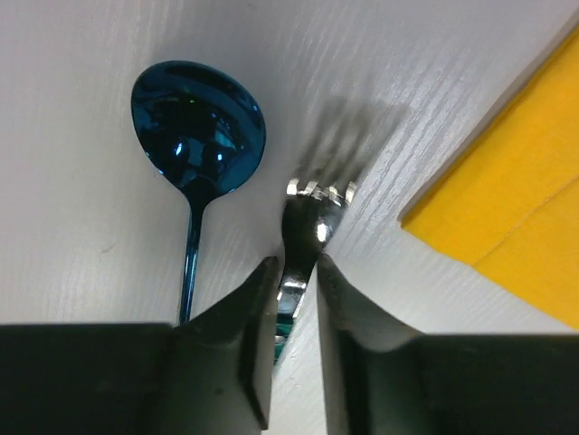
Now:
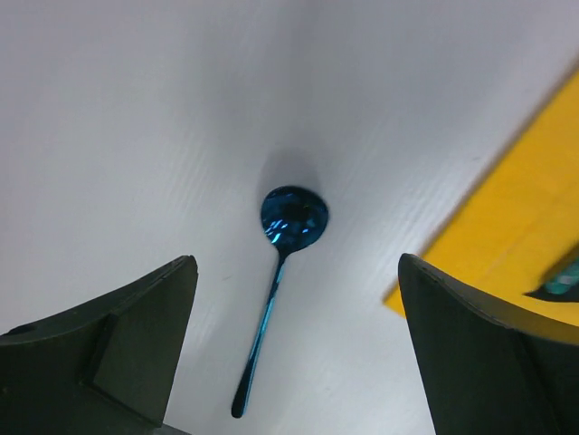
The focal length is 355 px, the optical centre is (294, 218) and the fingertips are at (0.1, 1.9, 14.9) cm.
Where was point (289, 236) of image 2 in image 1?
[189, 168]
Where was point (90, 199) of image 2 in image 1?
out of view
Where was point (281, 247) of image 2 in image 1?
[189, 191]
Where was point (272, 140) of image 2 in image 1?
out of view
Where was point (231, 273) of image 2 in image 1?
[113, 240]
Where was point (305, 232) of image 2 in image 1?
[221, 159]
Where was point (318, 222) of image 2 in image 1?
[242, 137]
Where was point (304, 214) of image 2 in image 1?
[204, 122]
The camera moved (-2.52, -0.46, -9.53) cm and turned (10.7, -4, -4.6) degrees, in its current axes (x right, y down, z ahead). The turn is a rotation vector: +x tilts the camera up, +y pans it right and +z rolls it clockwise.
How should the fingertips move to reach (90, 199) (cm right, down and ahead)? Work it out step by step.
Match in image 1: out of view, so can't triangulate
Depth by eye ~ 22.5 cm
Right of the camera = (x - centre x) * depth / focal length = (90 - 294) * 22.5 / 355 = -12.9 cm
Down from the camera = (y - centre y) * depth / focal length = (199 - 218) * 22.5 / 355 = -1.2 cm
From the fingertips = (right, down, depth) - fingertips = (-12.9, -1.2, 22.5) - (0.1, 1.9, 14.9) = (-13.0, -3.1, 7.6) cm
Between the fingers? no
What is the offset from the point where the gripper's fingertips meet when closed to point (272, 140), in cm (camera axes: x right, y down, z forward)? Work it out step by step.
Match in image 1: out of view, so can't triangulate
Depth by eye ~ 20.1 cm
Right of the camera = (x - centre x) * depth / focal length = (272 - 294) * 20.1 / 355 = -1.2 cm
Down from the camera = (y - centre y) * depth / focal length = (140 - 218) * 20.1 / 355 = -4.4 cm
From the fingertips = (right, down, depth) - fingertips = (-1.2, -4.4, 20.1) - (0.1, 1.9, 14.9) = (-1.3, -6.3, 5.2) cm
Between the fingers? no
